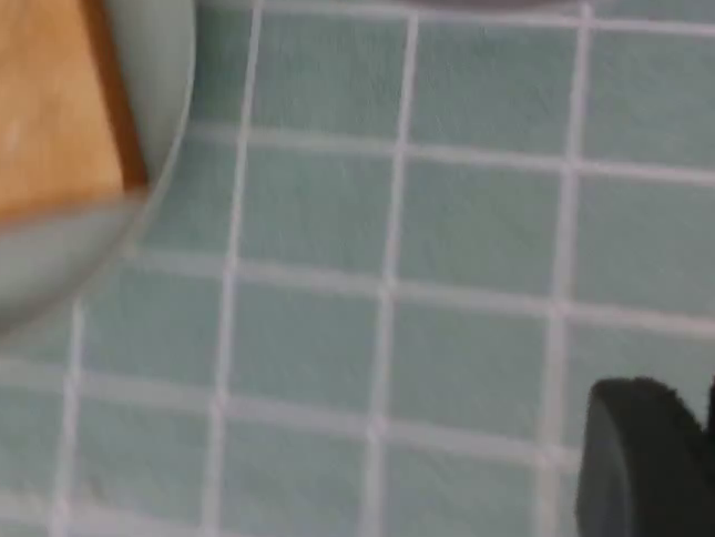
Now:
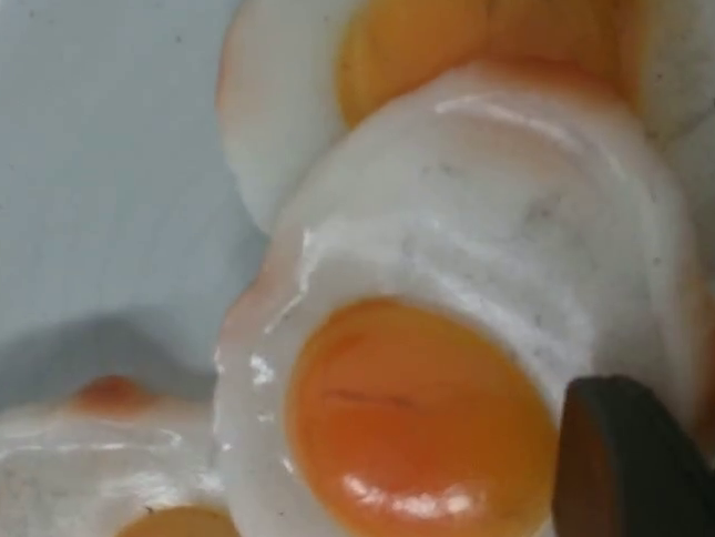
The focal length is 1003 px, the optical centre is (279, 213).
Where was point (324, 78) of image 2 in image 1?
out of view
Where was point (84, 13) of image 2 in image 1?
out of view
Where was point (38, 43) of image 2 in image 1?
out of view
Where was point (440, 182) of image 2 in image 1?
out of view
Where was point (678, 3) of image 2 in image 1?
out of view
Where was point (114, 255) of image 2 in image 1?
out of view
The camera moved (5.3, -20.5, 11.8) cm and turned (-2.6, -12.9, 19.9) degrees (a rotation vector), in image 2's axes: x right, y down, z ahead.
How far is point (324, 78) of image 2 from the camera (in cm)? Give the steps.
Same point in image 1: out of view, so can't triangulate
Depth: about 14.1 cm
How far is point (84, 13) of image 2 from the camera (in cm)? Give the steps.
Same point in image 1: out of view, so can't triangulate
Depth: about 16.1 cm
